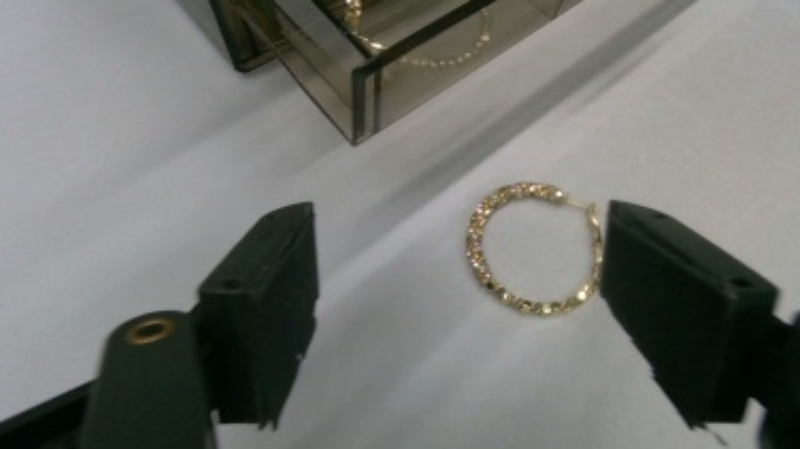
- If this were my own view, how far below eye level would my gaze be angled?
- 66°
